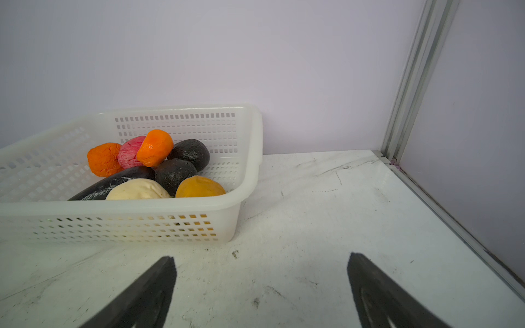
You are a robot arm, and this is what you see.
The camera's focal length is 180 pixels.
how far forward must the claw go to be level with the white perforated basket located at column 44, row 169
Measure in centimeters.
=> 18.3
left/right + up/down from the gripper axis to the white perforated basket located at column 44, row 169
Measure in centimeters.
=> left: 32.3, down: 5.1
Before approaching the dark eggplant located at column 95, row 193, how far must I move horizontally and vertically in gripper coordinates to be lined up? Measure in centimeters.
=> left: 23.8, down: 7.6
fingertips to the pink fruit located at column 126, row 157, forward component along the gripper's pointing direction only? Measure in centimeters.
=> 22.9
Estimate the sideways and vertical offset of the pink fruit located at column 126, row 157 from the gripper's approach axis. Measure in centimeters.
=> left: 23.0, down: 5.7
